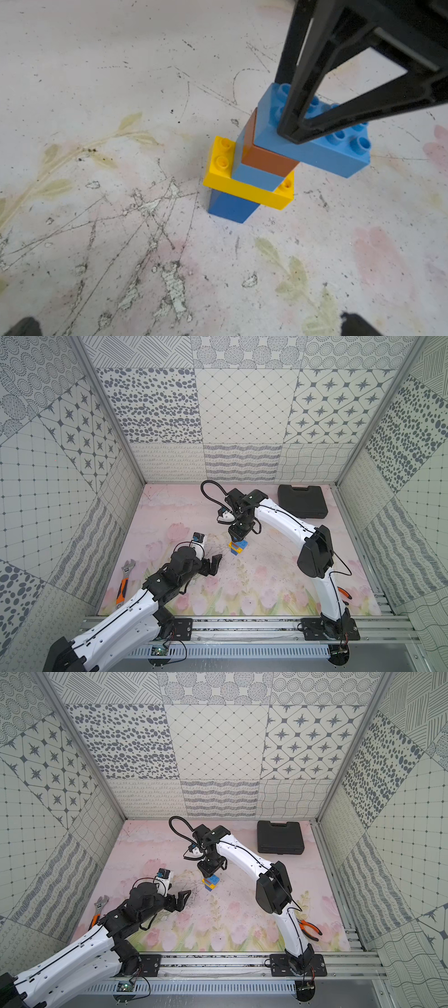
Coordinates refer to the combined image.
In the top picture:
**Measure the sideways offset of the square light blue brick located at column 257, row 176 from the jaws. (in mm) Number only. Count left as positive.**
-44

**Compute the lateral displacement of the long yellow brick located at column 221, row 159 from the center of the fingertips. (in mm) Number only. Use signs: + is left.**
-21

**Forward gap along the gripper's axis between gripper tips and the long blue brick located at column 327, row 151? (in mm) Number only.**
92

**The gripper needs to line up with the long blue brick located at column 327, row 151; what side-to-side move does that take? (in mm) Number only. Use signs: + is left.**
-76

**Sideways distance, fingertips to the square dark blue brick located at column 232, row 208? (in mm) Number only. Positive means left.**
-33

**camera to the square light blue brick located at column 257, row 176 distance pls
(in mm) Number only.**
204

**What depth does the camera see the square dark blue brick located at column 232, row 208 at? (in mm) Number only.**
244

